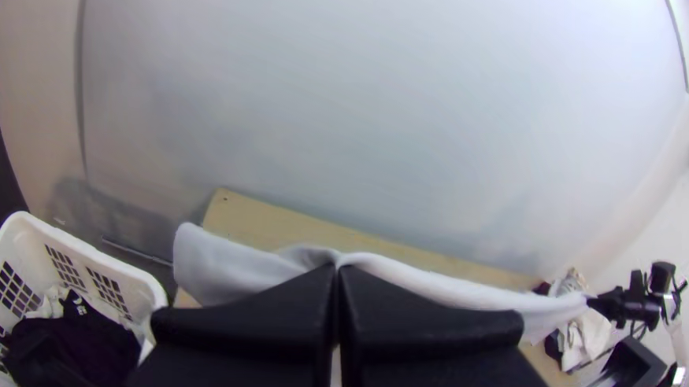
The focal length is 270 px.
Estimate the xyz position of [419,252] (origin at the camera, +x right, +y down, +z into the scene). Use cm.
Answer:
(18.7, 14.5, 65.0)

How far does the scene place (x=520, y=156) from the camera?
0.55m

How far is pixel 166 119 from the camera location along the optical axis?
16.59 inches

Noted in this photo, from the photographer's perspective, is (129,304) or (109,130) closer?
(129,304)

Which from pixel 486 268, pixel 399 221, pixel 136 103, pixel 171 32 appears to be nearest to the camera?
pixel 171 32

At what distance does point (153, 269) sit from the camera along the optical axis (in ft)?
2.23

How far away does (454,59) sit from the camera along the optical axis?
40.0 cm

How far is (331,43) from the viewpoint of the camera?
0.38 meters

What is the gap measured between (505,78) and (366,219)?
0.43m

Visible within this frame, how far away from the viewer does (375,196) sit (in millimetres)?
590

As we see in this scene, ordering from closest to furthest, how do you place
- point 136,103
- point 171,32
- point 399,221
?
1. point 171,32
2. point 136,103
3. point 399,221

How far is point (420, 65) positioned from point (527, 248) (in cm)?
78.9

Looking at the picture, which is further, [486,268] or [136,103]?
[486,268]

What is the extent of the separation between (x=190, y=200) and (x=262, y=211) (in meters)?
0.19

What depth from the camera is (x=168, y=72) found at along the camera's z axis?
365mm

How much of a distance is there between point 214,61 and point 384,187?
41.4cm

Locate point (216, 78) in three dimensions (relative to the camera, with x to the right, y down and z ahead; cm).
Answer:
(-21.2, -19.5, 39.0)

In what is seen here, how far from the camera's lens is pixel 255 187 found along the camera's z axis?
545 mm

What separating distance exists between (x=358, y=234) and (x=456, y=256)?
0.38 metres

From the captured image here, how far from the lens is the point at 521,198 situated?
25.24 inches

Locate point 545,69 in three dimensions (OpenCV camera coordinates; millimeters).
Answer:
(414, -256, 401)

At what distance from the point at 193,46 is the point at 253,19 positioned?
0.366ft

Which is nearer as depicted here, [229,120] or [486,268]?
[229,120]
